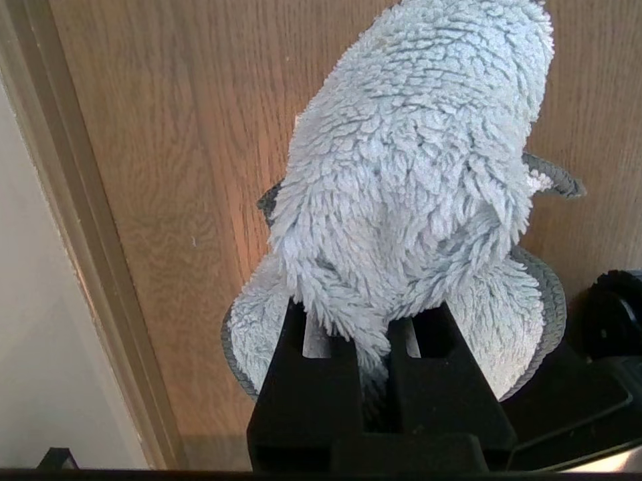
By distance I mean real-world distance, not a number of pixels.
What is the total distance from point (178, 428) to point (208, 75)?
0.518 metres

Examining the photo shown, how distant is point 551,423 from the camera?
330 mm

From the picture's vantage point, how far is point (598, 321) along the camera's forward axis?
19.11 inches

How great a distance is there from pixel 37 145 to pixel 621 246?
0.620 m

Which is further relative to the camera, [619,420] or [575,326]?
[575,326]

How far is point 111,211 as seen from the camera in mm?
486

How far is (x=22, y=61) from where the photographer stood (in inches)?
14.16

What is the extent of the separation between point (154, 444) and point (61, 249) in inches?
12.82

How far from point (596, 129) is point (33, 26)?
0.534 meters

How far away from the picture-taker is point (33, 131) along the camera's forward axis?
0.374m

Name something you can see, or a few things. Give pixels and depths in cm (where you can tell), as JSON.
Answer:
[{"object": "fuzzy pale blue-grey cloth", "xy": [413, 166]}, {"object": "floor", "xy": [172, 166], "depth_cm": 46.4}]

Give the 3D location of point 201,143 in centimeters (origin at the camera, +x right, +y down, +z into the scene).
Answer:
(-12.4, -10.0, 45.3)

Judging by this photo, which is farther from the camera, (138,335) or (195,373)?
(195,373)

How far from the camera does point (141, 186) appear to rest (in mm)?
473

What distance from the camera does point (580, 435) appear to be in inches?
12.46

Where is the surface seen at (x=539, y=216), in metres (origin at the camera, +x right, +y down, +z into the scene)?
(0.246, -0.027, 0.493)

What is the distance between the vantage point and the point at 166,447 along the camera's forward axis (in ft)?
2.059
